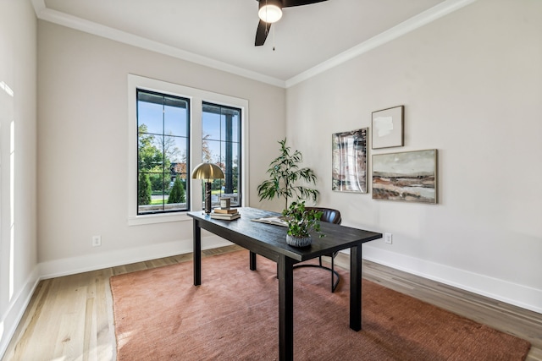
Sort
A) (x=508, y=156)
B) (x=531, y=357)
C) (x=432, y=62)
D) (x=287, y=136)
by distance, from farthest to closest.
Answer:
(x=287, y=136), (x=432, y=62), (x=508, y=156), (x=531, y=357)

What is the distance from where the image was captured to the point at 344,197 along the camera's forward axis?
11.9 feet

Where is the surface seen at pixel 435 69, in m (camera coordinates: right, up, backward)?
(1.75, 1.18, -2.68)

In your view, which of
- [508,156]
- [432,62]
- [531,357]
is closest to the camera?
[531,357]

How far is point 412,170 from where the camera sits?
2.83 metres

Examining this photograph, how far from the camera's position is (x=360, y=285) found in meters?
1.80

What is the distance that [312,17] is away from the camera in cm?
276

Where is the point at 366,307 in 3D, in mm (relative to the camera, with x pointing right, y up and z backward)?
(804, -1072, -2125)

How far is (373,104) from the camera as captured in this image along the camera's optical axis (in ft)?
10.7

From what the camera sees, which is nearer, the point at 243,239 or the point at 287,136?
the point at 243,239

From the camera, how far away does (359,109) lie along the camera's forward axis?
3.42m

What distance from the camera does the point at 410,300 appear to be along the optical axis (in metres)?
2.24

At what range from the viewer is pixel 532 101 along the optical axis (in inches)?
82.8

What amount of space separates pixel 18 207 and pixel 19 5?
168 cm

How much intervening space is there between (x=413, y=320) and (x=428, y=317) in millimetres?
145

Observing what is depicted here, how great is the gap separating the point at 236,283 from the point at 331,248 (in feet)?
4.90

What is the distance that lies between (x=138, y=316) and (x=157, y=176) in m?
1.94

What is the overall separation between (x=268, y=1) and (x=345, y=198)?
2.57m

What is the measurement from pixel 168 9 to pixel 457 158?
3340 mm

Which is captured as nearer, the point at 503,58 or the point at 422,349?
the point at 422,349

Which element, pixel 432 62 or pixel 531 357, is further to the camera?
pixel 432 62

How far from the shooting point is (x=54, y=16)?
2.73 m

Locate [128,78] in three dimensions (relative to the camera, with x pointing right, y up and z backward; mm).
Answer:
(-1813, 1302, -3199)
